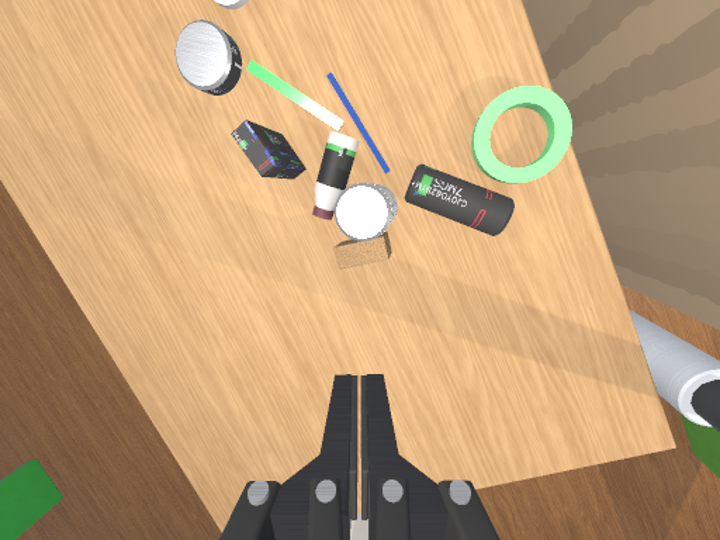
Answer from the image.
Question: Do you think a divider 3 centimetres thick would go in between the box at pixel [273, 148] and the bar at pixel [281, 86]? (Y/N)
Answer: Y

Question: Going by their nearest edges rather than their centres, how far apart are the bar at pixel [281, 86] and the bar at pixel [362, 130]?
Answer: 1 centimetre

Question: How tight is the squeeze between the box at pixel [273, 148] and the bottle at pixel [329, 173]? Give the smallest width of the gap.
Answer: 3 centimetres

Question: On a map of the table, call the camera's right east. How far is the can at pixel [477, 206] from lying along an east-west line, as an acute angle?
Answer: 21°

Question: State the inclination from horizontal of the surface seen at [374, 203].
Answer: 1°

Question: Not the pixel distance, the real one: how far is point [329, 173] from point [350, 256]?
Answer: 12 centimetres

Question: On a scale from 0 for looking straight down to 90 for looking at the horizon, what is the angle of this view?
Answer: 17°

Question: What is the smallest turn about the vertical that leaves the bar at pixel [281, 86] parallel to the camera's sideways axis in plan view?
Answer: 33°

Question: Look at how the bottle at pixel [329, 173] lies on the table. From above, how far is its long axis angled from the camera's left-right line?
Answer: 72°

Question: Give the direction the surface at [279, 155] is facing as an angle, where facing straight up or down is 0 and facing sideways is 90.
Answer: 89°

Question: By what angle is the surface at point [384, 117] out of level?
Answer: 0°

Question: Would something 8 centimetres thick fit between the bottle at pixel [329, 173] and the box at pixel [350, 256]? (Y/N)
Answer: N

